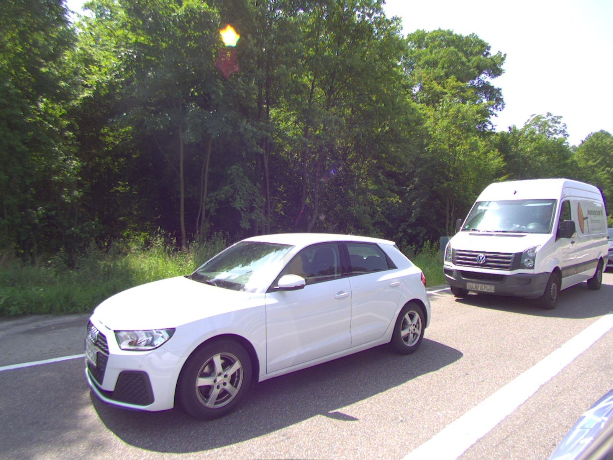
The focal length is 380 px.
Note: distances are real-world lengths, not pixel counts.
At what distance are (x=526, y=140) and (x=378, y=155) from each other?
26.4 metres

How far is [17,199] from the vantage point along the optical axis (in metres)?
9.72

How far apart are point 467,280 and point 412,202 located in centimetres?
2491

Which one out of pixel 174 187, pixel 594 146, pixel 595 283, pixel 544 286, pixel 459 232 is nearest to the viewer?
pixel 544 286

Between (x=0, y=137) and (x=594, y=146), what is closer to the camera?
(x=0, y=137)

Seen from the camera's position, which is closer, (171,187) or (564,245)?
(564,245)

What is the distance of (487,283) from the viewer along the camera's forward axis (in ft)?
24.3

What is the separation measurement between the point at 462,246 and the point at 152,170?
13.8 metres

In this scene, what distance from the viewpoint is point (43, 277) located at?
8.20 m

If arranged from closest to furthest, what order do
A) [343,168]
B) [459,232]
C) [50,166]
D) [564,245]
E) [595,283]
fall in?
[564,245] < [459,232] < [595,283] < [50,166] < [343,168]

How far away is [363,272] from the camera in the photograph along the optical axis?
4560 millimetres

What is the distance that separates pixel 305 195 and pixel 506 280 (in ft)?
48.7

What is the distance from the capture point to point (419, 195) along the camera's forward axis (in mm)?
33140

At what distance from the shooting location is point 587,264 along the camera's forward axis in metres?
8.65

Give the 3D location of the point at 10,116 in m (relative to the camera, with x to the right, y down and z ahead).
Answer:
(-7.32, -2.70, 9.06)

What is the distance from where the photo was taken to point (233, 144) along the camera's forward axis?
47.9 feet

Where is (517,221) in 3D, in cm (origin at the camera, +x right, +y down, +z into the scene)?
(499, -19, 922)

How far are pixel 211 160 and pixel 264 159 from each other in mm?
2382

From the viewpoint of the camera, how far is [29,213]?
1052 cm

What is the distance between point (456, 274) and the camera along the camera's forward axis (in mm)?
7892

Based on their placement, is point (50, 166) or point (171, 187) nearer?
point (50, 166)

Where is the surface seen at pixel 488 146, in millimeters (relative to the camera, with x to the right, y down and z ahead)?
(17267, -7631, 36896)

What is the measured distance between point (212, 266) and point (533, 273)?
5755mm
